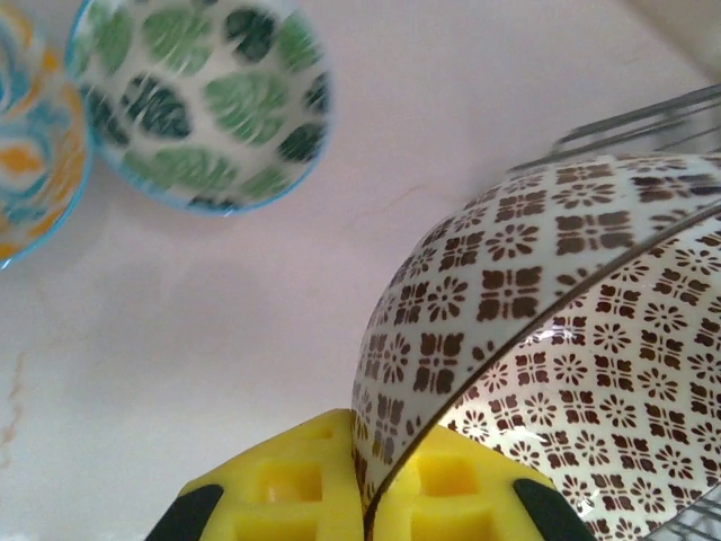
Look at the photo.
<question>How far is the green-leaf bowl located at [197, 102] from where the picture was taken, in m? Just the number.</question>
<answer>0.249</answer>
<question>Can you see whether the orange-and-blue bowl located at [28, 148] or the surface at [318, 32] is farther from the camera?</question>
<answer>surface at [318, 32]</answer>
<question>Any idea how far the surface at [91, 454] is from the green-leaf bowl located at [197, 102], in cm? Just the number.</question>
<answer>20.5</answer>
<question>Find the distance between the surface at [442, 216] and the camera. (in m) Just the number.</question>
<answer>0.355</answer>
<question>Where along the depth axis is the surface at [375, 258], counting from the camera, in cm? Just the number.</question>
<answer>32.6</answer>
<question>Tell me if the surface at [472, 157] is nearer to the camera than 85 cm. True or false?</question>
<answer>true</answer>
